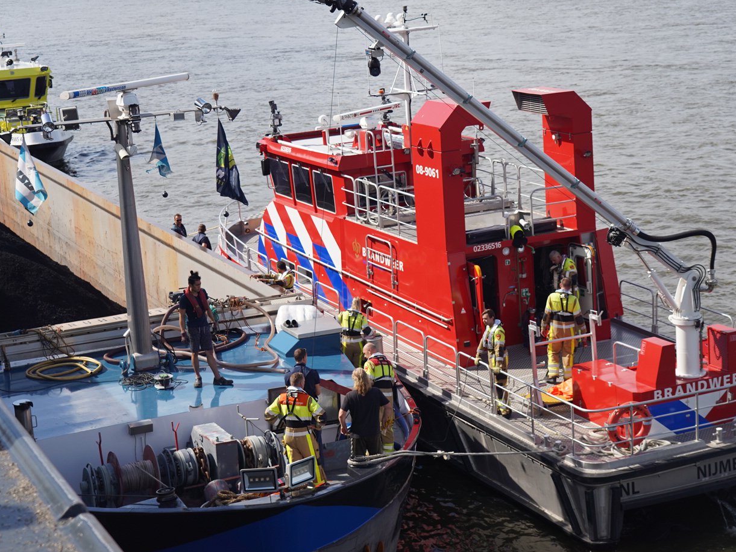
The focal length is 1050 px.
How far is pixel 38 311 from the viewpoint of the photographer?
19.8m

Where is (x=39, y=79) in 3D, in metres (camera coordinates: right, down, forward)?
(-11.58, -6.92, 37.36)

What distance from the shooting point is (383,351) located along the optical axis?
14.5m

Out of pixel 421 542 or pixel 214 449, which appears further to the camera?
pixel 421 542

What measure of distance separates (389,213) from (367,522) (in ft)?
20.4

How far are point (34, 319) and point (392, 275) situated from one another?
8.03 metres

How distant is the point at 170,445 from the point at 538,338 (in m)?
5.14

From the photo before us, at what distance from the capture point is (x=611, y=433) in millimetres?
11424

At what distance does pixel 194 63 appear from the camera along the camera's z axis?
5304cm

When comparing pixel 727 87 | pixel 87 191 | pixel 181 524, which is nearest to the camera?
pixel 181 524

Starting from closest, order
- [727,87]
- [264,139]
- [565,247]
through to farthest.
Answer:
[565,247], [264,139], [727,87]

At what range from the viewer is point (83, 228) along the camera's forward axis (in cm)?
2401

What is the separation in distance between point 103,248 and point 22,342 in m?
9.88

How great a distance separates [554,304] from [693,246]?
1105 cm

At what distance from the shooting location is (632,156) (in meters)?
29.8

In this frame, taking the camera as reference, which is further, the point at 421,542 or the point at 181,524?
the point at 421,542

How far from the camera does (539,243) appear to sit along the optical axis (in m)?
13.9

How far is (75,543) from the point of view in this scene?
5202 millimetres

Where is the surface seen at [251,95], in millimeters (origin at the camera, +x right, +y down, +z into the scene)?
(-4750, -7344, 42772)

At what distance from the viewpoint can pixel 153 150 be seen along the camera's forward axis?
501 inches

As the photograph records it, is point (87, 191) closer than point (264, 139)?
No

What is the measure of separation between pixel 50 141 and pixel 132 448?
1084 inches

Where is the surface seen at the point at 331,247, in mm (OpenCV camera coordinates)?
(-568, -452, 16530)
